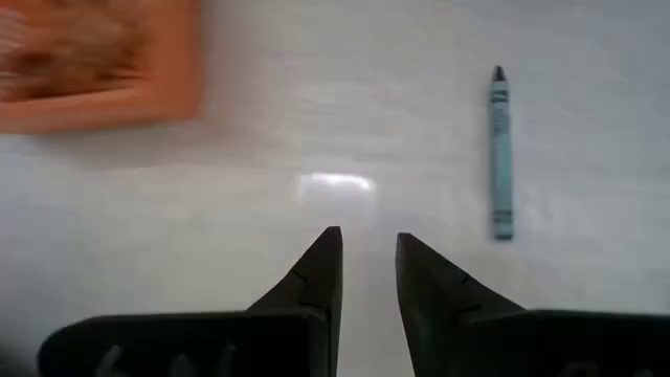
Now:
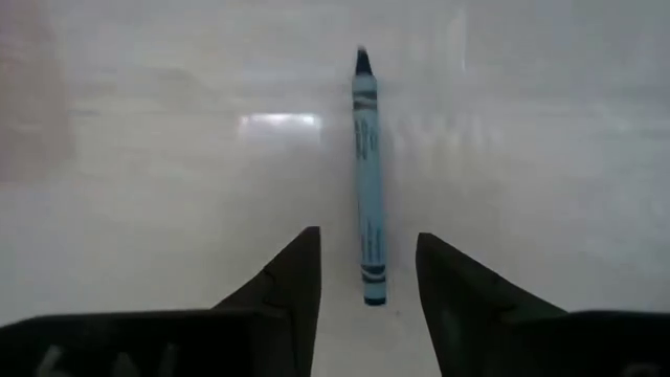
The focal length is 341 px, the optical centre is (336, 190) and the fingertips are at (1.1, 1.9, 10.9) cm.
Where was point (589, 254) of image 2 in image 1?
out of view
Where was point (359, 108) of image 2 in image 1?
[497, 101]
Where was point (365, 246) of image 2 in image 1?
[499, 195]
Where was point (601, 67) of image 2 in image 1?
out of view
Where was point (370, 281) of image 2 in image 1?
[503, 221]
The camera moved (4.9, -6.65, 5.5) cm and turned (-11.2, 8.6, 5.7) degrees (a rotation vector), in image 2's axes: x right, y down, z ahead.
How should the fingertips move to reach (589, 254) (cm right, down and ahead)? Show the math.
Same point in image 1: out of view, so can't triangulate
Depth ≈ 13.1 cm
Right of the camera ≈ 9.9 cm
Down from the camera ≈ 2.5 cm
From the fingertips = (right, down, depth) - fingertips = (9.9, 2.5, 13.1) - (1.1, 1.9, 10.9) = (8.8, 0.6, 2.2) cm
Between the fingers? no
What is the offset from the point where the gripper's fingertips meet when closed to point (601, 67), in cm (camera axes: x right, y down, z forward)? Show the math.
Same point in image 1: out of view, so can't triangulate
Depth ≈ 12.6 cm
Right of the camera = (x - centre x) * depth / focal length = (601 - 336) * 12.6 / 341 = 9.8 cm
Down from the camera = (y - centre y) * depth / focal length = (67 - 190) * 12.6 / 341 = -4.5 cm
From the fingertips = (right, down, depth) - fingertips = (9.8, -4.5, 12.6) - (1.1, 1.9, 10.9) = (8.7, -6.4, 1.7) cm
Between the fingers? no
